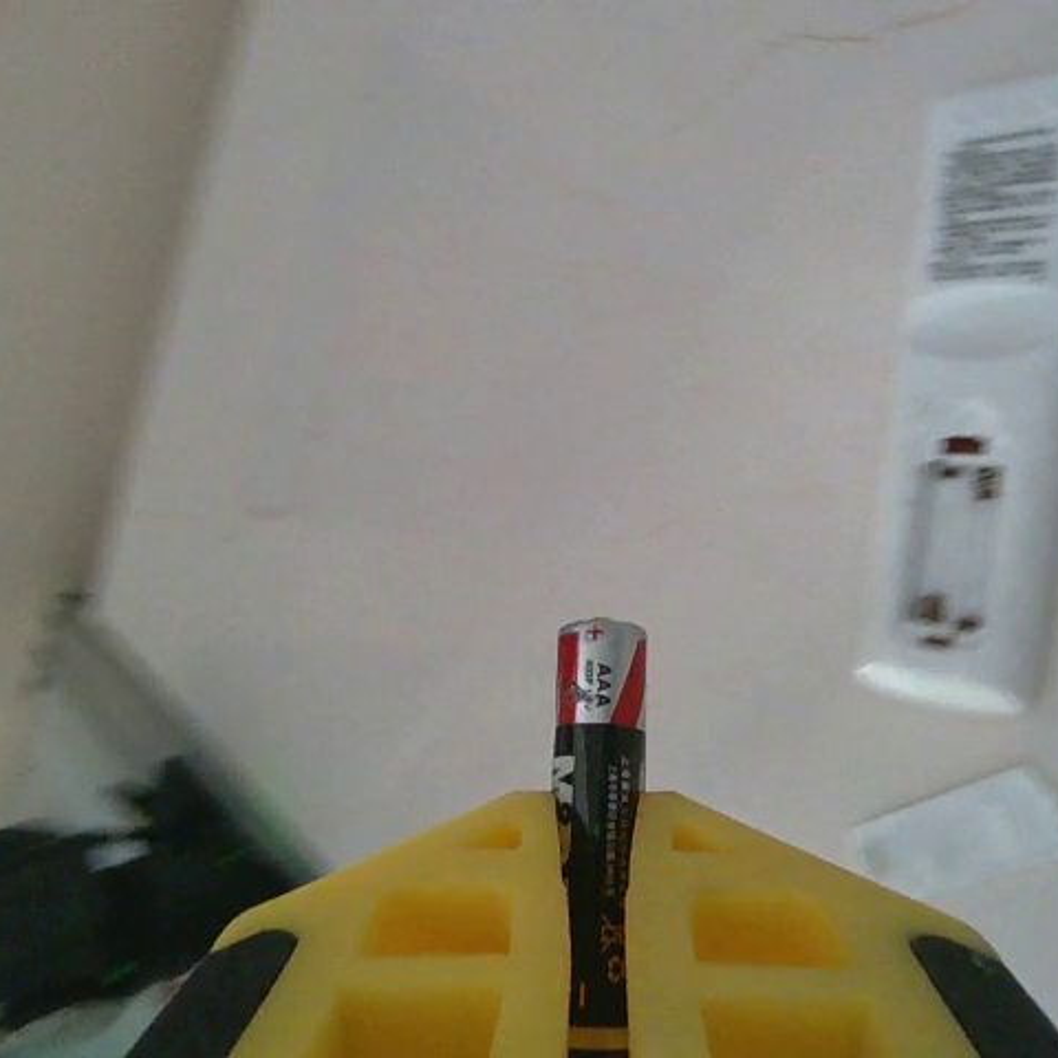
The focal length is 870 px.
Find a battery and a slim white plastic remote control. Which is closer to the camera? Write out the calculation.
Battery: pixel (600, 743), depth ≈ 8.8 cm
Slim white plastic remote control: pixel (977, 474), depth ≈ 24.2 cm
Depths: 8.8 < 24.2
Answer: battery
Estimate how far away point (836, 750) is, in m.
0.277
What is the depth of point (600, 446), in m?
0.347
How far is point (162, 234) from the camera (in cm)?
61.7
